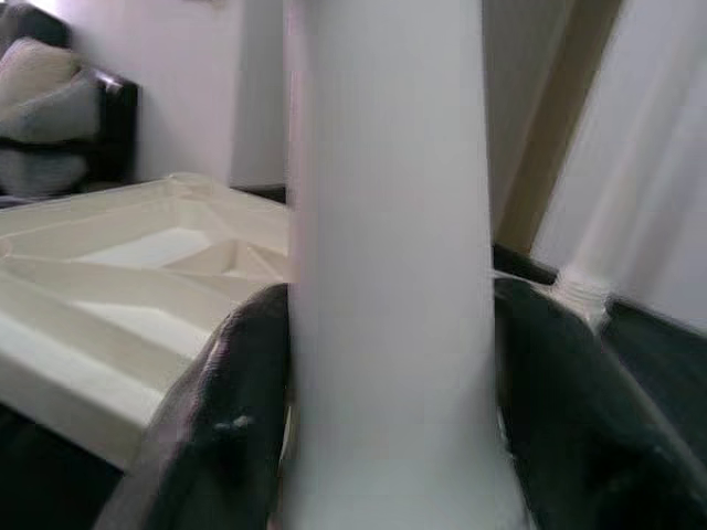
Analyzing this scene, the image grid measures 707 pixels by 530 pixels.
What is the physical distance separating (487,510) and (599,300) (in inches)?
15.51

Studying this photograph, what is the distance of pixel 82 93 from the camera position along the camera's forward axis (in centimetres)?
78.1

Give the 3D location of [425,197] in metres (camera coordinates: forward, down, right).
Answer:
(0.072, -0.010, 0.012)

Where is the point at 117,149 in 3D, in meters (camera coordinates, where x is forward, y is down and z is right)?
(0.811, -0.194, -0.421)

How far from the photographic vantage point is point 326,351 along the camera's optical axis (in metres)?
0.07

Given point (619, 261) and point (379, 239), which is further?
point (619, 261)

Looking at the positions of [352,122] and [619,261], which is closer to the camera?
[352,122]

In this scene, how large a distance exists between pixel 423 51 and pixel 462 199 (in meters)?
0.03

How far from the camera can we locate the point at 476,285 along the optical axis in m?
0.08

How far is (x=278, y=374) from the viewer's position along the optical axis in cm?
7.1

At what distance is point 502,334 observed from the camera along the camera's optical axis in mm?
77

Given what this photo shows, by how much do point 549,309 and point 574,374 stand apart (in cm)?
1.4

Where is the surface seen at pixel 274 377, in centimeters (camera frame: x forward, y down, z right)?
(6.9, 1.9, -1.2)

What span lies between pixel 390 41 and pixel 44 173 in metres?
0.90

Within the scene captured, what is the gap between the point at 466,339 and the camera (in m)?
0.07

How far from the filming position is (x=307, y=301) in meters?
0.08

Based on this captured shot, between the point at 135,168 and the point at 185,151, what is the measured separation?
112 millimetres

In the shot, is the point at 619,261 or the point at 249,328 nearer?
the point at 249,328

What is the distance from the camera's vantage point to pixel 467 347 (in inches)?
2.93

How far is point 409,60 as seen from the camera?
71 mm

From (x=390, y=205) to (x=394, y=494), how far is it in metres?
0.05
